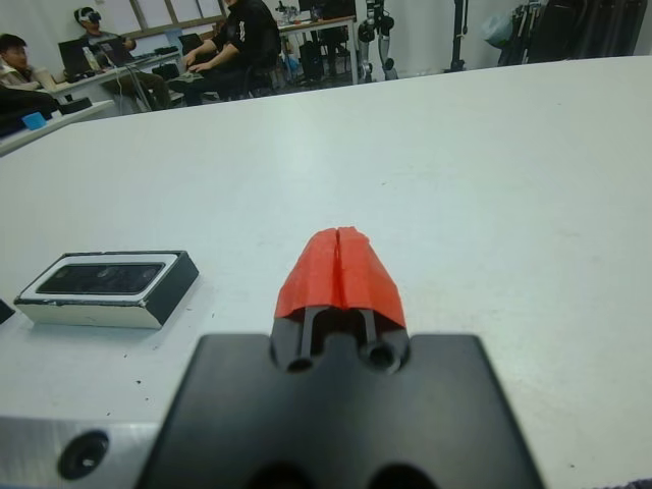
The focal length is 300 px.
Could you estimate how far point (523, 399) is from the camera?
Approx. 11.7 cm
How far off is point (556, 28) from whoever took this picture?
Approx. 162.5 cm
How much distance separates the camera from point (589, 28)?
Approx. 154.6 cm
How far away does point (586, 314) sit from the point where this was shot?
Approx. 14.2 cm
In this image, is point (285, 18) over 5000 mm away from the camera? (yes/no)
No
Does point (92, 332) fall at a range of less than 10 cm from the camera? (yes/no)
No
